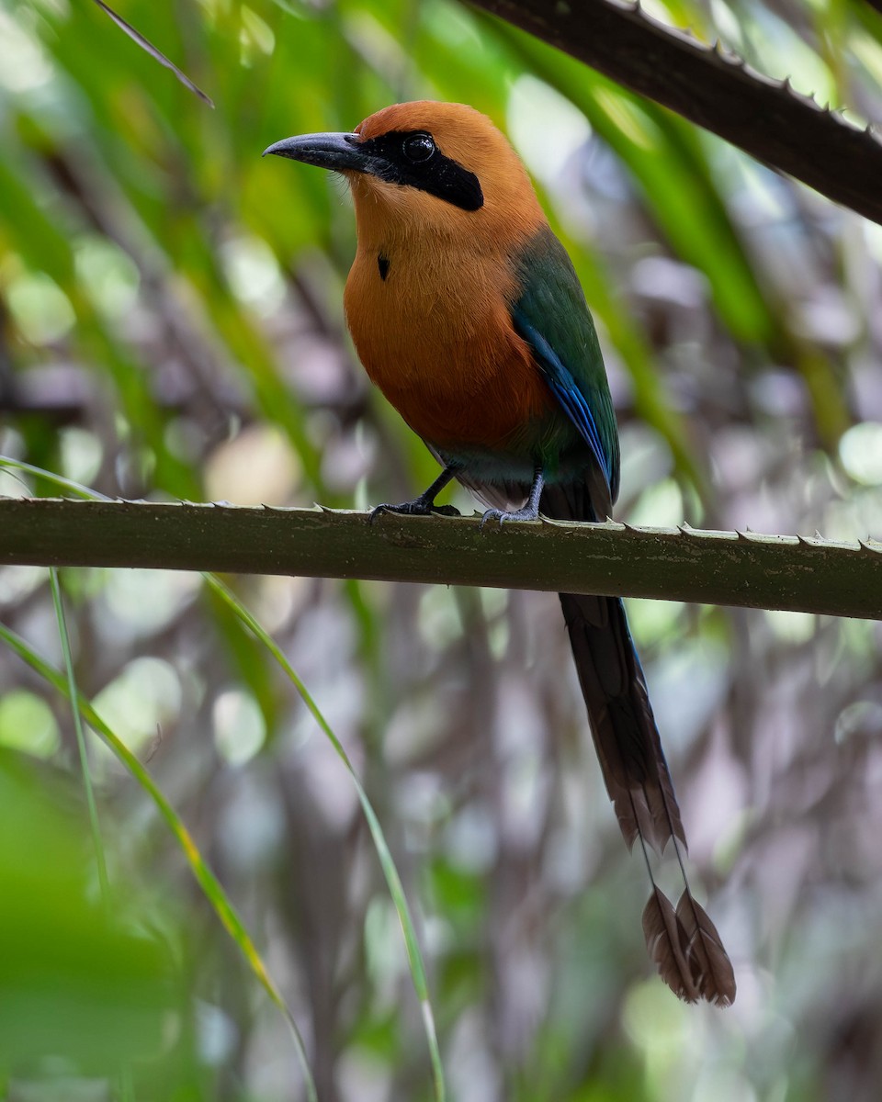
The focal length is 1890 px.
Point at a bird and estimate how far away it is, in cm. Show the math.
Position in the image: (508, 418)
Edges: (396, 106), (720, 999)
Apparent span = sqrt((720 - 396)^2 + (999 - 106)^2) = 950 px
Physical span ≈ 42.0 cm
Depth = focal length * physical span / apparent span = 1890 * 42.0 / 950 = 83.6 cm
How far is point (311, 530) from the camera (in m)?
0.593
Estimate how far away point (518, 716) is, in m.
0.921
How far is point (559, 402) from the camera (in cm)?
85.6
